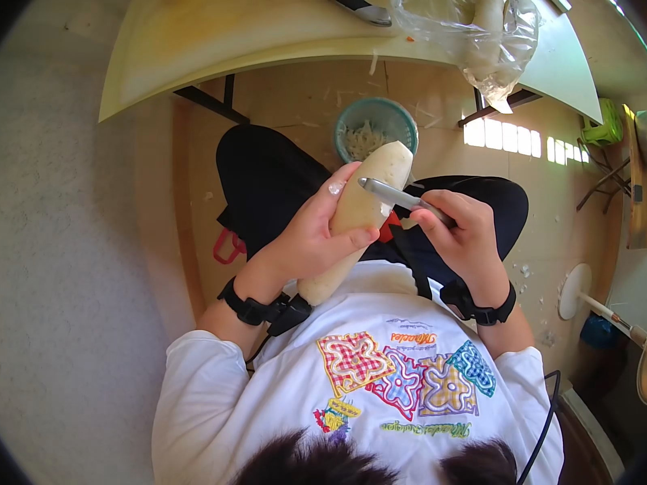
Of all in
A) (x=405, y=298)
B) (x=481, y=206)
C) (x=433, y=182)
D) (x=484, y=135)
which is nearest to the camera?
(x=481, y=206)

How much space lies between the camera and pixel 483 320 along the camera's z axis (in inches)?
10.42

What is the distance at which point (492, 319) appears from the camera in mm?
254

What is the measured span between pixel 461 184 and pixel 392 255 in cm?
34.5

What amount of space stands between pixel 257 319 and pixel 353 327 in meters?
0.118

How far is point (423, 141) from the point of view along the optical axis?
922 mm

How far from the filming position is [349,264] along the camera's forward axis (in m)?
0.276

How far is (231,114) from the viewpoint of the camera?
789 millimetres

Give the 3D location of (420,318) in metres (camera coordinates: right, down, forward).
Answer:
(0.124, 0.097, 0.289)

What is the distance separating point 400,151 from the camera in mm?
210

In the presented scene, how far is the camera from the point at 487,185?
0.512 meters

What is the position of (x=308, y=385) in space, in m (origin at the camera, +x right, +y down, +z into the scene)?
(-0.013, 0.126, 0.192)

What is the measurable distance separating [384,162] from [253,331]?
26.1 centimetres

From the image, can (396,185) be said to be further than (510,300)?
No

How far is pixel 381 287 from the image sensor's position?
1.106 ft

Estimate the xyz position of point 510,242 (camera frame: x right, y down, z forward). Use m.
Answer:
(0.437, 0.001, 0.459)

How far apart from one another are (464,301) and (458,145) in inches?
35.07

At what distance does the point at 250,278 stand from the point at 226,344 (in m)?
0.093

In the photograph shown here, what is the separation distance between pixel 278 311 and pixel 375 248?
215 millimetres

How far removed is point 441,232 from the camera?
0.742ft

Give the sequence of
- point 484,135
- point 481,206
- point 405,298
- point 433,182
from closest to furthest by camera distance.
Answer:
1. point 481,206
2. point 405,298
3. point 433,182
4. point 484,135

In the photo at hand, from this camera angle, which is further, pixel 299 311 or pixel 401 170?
pixel 299 311

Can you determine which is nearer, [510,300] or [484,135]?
[510,300]
